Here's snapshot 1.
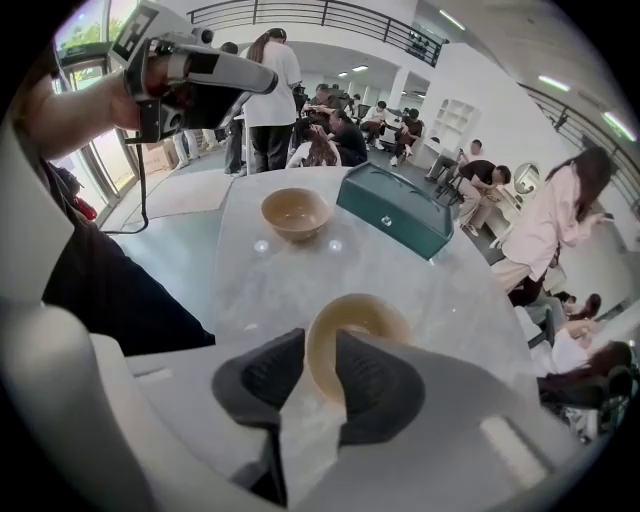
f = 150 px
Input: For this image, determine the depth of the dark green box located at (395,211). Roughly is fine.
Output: about 28 centimetres
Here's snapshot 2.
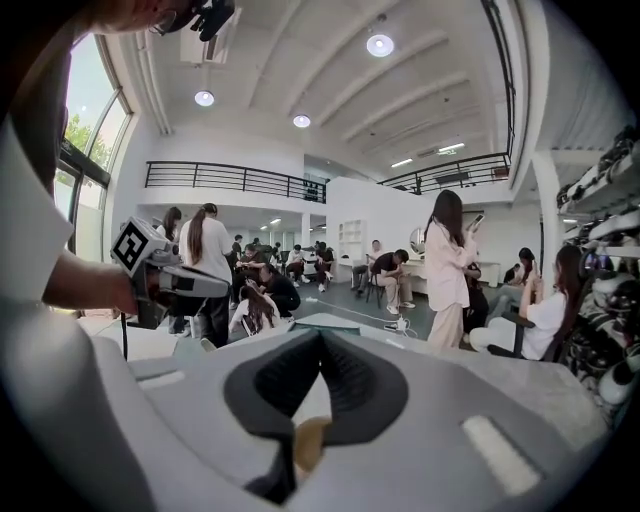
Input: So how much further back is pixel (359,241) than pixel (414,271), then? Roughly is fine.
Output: about 168 centimetres
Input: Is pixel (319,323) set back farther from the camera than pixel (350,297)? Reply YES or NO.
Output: NO
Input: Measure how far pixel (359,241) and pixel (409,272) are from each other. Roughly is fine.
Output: about 220 centimetres
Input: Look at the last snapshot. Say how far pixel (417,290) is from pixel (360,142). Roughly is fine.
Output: about 713 centimetres
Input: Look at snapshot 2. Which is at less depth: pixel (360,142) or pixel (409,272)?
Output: pixel (409,272)
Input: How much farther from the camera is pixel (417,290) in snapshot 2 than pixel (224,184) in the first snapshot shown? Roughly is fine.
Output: 159 centimetres
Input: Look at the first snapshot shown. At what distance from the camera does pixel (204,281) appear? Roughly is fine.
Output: about 92 centimetres
